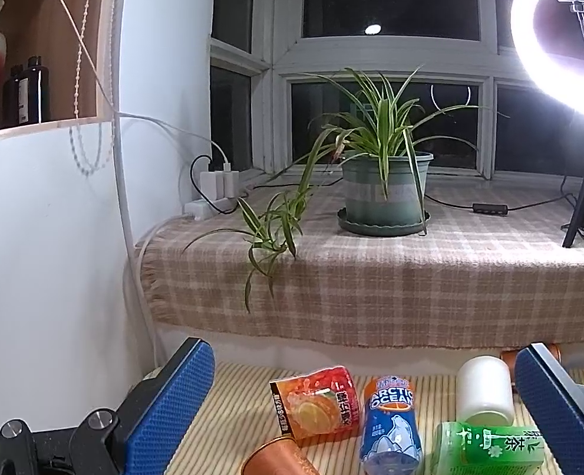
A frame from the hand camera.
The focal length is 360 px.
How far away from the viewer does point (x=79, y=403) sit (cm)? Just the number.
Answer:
41.1
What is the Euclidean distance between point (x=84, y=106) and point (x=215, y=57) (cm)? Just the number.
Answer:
44.7
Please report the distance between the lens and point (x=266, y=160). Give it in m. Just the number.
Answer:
1.165
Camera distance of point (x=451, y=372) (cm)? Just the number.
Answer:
46.4
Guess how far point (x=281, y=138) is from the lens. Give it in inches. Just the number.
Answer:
45.8
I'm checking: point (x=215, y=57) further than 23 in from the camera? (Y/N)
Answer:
Y
